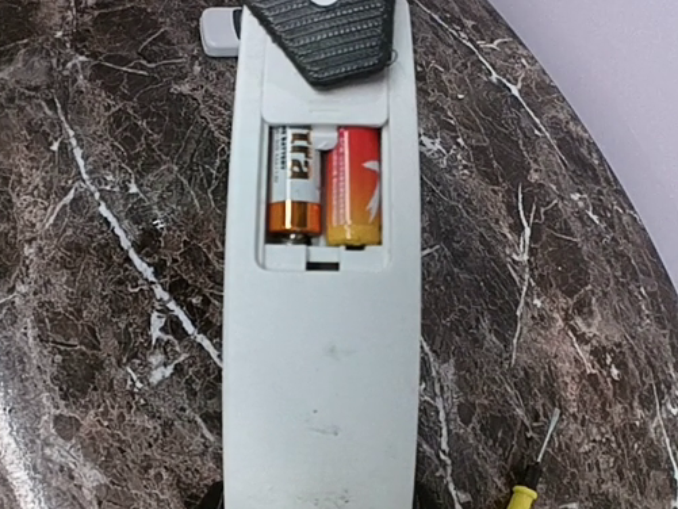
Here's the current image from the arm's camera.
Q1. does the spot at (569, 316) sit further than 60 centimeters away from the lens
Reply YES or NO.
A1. NO

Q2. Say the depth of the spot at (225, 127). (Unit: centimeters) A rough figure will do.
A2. About 33 centimeters

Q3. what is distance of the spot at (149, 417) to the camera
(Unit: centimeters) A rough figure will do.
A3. About 24 centimeters

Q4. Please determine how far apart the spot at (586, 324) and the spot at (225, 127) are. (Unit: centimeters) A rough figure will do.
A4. About 34 centimeters

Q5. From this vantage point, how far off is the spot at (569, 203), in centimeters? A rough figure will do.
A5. About 42 centimeters

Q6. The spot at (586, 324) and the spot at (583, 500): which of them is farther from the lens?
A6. The spot at (586, 324)

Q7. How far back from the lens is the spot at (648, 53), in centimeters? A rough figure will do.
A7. About 41 centimeters

